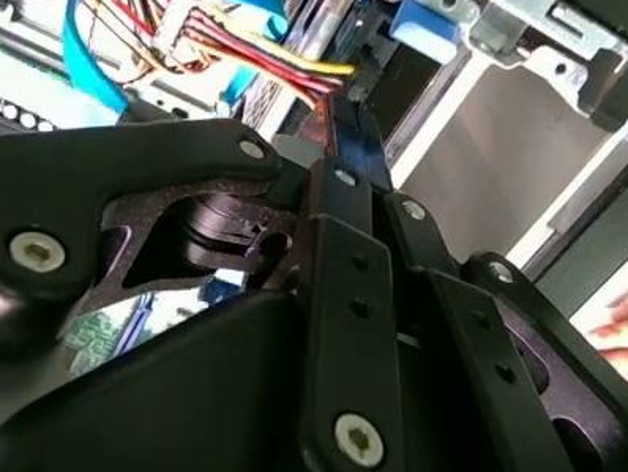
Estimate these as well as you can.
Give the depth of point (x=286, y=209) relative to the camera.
Around 4.5in.
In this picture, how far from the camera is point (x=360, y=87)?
Around 6.2in.
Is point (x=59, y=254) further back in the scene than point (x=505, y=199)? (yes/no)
No.
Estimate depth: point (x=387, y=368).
Around 3.1in.
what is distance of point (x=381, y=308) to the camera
Around 3.5in.
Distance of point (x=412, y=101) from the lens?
Around 6.7in.
